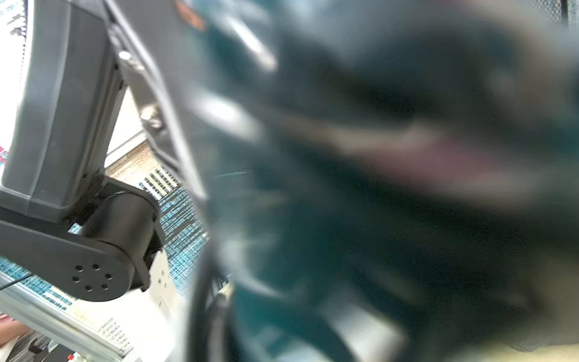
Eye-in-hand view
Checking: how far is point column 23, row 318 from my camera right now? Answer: ~54.6 centimeters
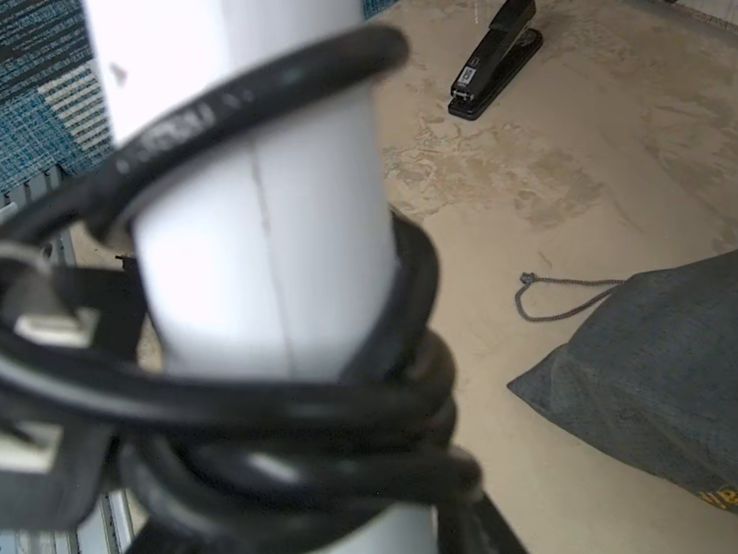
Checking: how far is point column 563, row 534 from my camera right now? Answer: ~36.4 centimeters
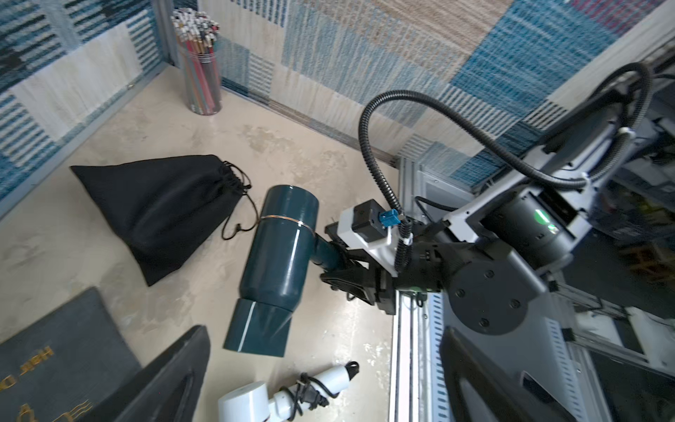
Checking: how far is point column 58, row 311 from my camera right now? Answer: ~34.2 centimeters
